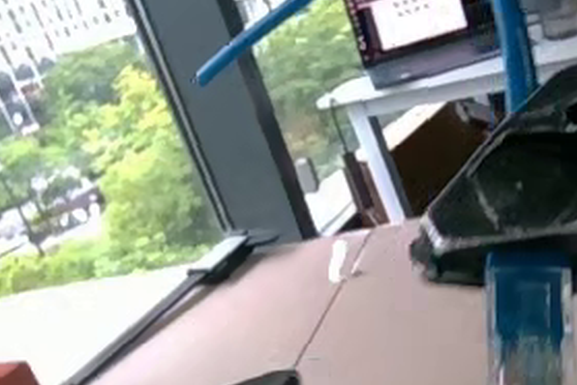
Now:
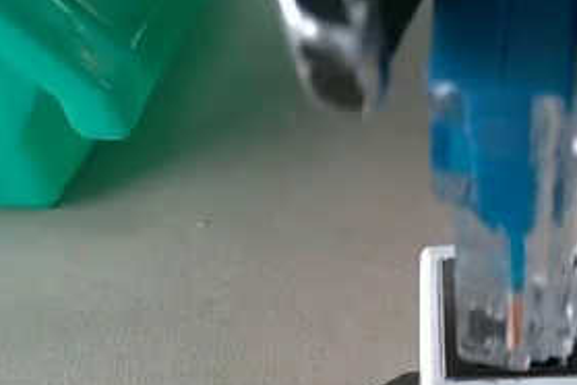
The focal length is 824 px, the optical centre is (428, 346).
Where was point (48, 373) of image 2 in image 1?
out of view
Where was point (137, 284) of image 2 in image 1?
out of view
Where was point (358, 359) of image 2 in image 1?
out of view
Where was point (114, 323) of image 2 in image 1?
out of view
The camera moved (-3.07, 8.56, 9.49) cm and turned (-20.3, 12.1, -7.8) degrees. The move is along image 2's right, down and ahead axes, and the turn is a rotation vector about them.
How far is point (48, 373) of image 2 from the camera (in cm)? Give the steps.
Same point in image 1: out of view, so can't triangulate
Depth by eye ≈ 11.2 cm
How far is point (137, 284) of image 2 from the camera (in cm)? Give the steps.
Same point in image 1: out of view, so can't triangulate
Depth by eye ≈ 12.3 cm
